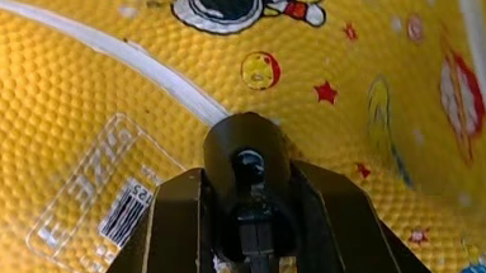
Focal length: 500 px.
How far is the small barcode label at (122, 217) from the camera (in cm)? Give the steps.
True size ≈ 1.3 cm
Opposite edges: (109, 239), (143, 184)
Size in pixels = sqrt((143 - 109)^2 + (239 - 184)^2) = 65 px
Depth = focal length * true size / size in pixels = 500 * 1.3 / 65 = 10.0 cm
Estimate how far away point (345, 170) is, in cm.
10.5
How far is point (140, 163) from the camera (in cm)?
10.6
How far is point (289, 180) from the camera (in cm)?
9.3
